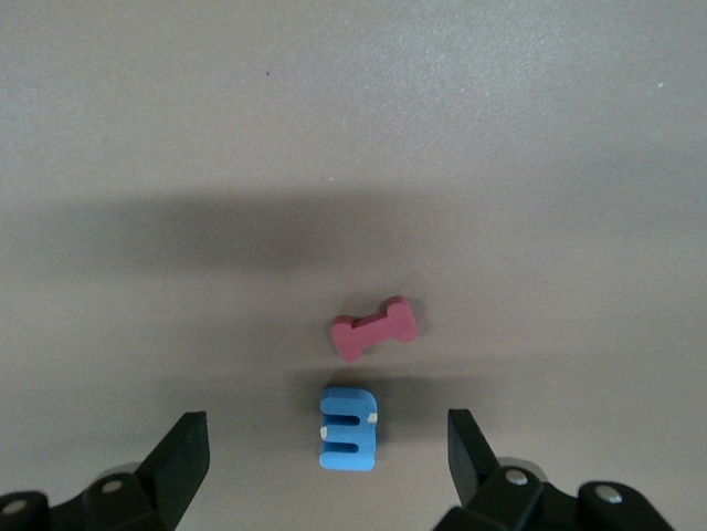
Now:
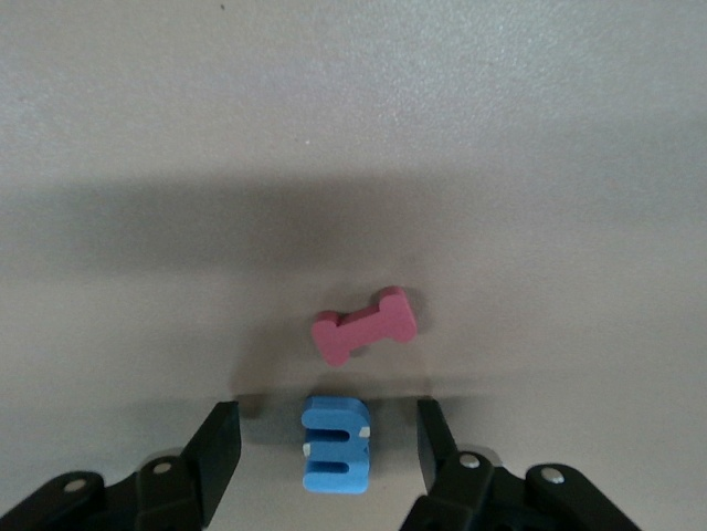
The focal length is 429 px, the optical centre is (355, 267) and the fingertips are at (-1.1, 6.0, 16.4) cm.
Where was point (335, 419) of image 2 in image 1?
[348, 407]
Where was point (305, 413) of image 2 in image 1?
[323, 401]
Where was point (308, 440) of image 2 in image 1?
[325, 424]
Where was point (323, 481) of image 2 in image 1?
[336, 460]
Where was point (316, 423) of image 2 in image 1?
[332, 409]
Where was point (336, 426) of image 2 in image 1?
[348, 412]
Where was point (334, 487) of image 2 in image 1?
[346, 465]
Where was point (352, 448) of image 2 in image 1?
[362, 431]
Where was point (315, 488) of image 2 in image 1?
[330, 466]
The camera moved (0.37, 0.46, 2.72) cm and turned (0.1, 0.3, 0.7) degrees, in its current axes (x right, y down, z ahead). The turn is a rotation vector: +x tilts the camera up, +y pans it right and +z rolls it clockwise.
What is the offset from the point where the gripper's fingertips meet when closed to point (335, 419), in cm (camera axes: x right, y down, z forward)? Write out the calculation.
Match in image 1: (348, 407)
Lens distortion: small
Corrected for the turn = (348, 407) rotated by (-0.1, -0.3, -0.7) degrees = (347, 408)
Shift in x = 347 − 335 = 12 px
Pixels from centre = 347 − 355 = -8 px
Depth = (focal length × move right − pixels from centre × move ahead) ÷ shift = (429 × 0.37 − (-8) × 2.72) ÷ 12 = (158.73 − (-21.76)) ÷ 12 = 180.49 ÷ 12 = 15.0 cm
Right of the camera = (x − centre x) × depth ÷ focal length = (335 − 355) × 15.0 ÷ 429 = -0.7 cm
Down from the camera = (y − centre y) × depth ÷ focal length = (419 − 267) × 15.0 ÷ 429 = 5.3 cm
From the fingertips = (right, down, depth) − fingertips = (-0.7, 5.3, 15.0) − (-1.1, 6.0, 16.4) = (0.4, -0.7, -1.4) cm
Between the fingers? yes
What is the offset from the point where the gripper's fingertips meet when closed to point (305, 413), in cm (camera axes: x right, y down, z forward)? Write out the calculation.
Match in image 1: (323, 401)
Lens distortion: small
Corrected for the turn = (323, 401) rotated by (-0.1, -0.3, -0.7) degrees = (322, 402)
Shift in x = 322 − 305 = 17 px
Pixels from centre = 322 − 355 = -33 px
Depth = (focal length × move right − pixels from centre × move ahead) ÷ shift = (429 × 0.37 − (-33) × 2.72) ÷ 17 = (158.73 − (-89.76)) ÷ 17 = 248.49 ÷ 17 = 14.6 cm
Right of the camera = (x − centre x) × depth ÷ focal length = (305 − 355) × 14.6 ÷ 429 = -1.7 cm
Down from the camera = (y − centre y) × depth ÷ focal length = (413 − 267) × 14.6 ÷ 429 = 5.0 cm
From the fingertips = (right, down, depth) − fingertips = (-1.7, 5.0, 14.6) − (-1.1, 6.0, 16.4) = (-0.6, -1.0, -1.8) cm
Between the fingers? maybe
